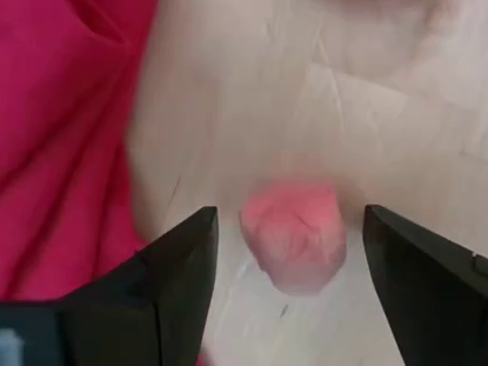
Prompt: Could you estimate how far the pink ball at column 292, row 224 is from the camera in inches?
Response: 3.7

